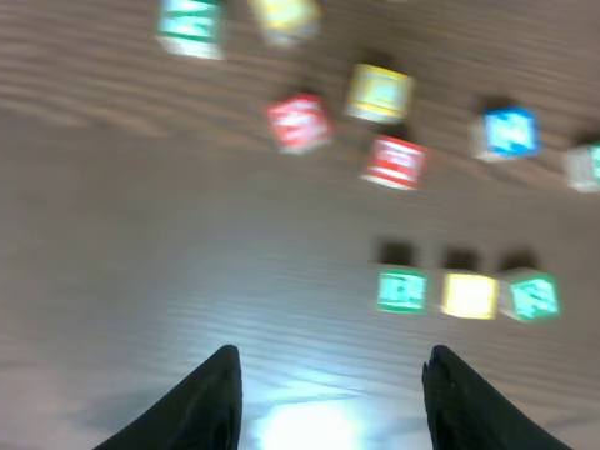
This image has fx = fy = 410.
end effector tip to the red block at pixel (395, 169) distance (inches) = 8.1
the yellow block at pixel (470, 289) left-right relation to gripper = right
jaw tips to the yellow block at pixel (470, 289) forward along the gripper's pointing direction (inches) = 6.6
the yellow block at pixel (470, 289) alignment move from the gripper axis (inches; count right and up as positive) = 3.9, -3.7
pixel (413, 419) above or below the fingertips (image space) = below
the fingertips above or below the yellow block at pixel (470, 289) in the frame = below
